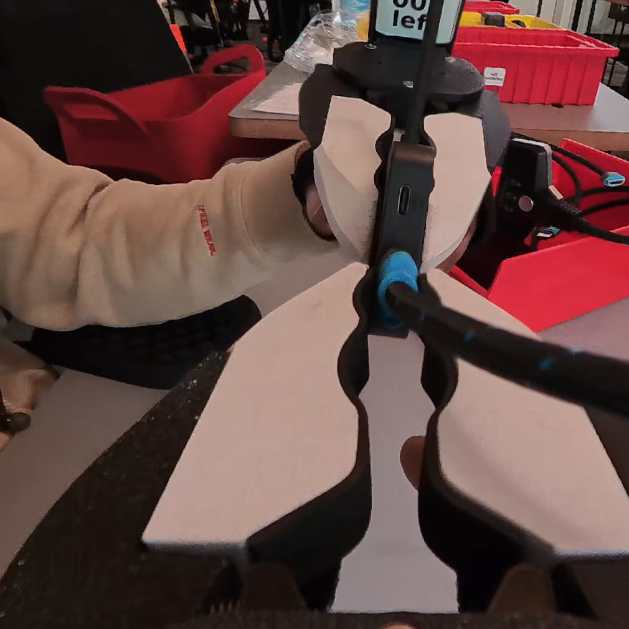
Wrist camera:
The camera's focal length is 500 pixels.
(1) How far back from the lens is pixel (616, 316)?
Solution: Looks like 18.0 inches.
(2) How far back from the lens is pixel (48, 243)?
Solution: Looks like 16.1 inches.
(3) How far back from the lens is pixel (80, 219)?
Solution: Looks like 16.3 inches.
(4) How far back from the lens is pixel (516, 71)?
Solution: Looks like 34.2 inches.
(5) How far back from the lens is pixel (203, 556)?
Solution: Looks like 2.6 inches.
